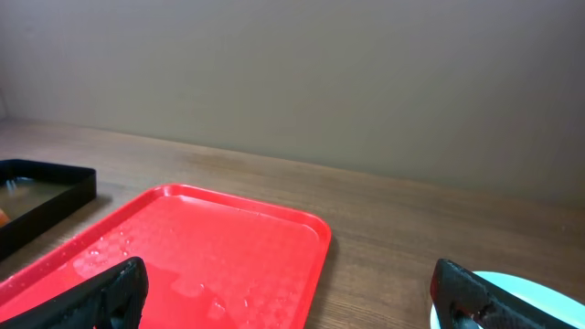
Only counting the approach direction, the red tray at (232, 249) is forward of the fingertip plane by 22.6 centimeters.
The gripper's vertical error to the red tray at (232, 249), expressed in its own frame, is 18.7 centimeters down.
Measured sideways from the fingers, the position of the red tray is 7.5 centimeters left.
